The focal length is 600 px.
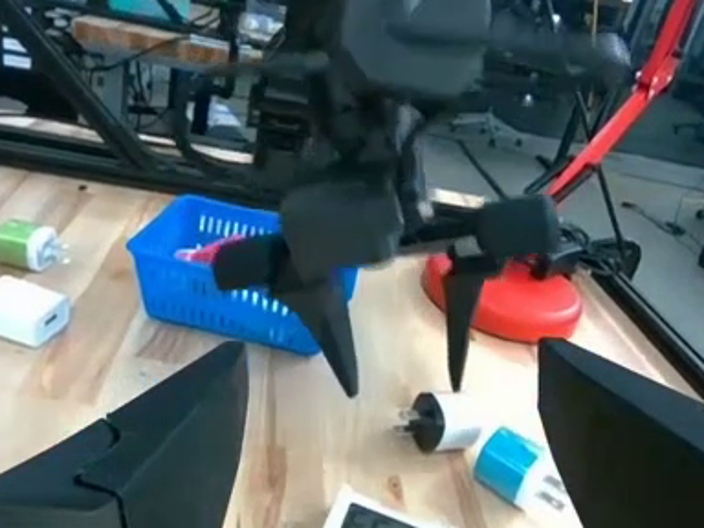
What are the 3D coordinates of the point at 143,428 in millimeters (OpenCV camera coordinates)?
(-25, 20, 71)

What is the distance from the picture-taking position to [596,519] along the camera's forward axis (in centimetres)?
8.6

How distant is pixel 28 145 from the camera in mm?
617

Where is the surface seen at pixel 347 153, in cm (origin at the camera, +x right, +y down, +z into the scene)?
(-0.2, -5.5, 29.4)

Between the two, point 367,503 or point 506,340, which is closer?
point 367,503

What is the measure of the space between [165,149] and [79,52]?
1091mm

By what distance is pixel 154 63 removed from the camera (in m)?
1.532

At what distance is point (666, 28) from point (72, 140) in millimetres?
618

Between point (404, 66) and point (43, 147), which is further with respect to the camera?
point (43, 147)

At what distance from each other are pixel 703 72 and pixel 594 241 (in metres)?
4.875

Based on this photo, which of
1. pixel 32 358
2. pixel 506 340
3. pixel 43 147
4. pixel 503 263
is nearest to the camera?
pixel 503 263

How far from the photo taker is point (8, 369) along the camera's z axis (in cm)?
34.6

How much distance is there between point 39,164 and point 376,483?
488 millimetres

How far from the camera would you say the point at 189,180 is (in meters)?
0.627

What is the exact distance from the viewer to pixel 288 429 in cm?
35.2

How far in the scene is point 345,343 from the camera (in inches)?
13.69

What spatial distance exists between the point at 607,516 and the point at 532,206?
0.213 meters

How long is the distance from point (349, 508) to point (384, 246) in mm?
135

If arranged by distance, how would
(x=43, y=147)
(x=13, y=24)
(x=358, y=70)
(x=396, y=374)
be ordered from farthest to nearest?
(x=43, y=147)
(x=13, y=24)
(x=396, y=374)
(x=358, y=70)

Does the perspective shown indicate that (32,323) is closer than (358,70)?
No

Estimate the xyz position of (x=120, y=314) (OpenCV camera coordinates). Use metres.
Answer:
(-0.164, 0.036, 0.420)

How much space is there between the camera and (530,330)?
500mm

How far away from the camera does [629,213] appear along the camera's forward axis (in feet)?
13.018
